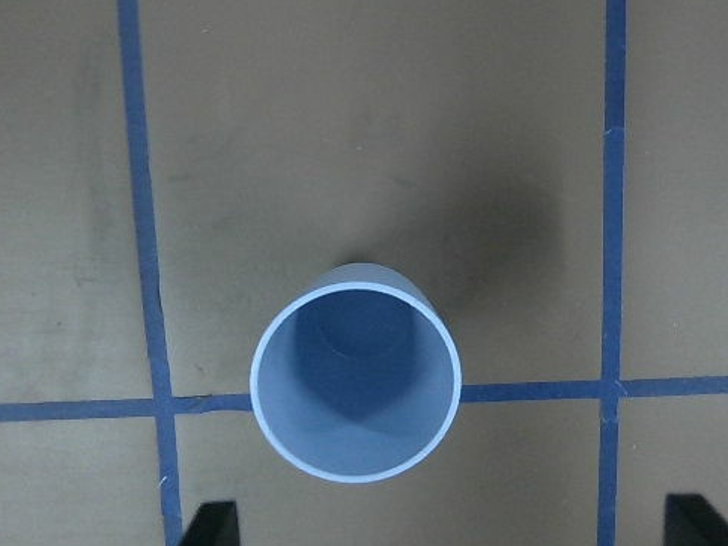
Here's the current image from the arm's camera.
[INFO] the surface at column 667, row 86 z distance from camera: 0.338 meters.
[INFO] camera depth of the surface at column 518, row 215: 0.351 meters.
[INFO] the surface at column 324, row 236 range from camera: 0.356 meters.
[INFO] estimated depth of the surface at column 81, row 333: 0.367 meters.
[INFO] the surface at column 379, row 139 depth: 0.346 meters.
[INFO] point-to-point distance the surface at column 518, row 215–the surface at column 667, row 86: 0.096 meters.
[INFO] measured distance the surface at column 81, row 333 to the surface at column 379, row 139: 0.182 meters.
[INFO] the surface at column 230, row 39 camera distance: 0.339 meters.
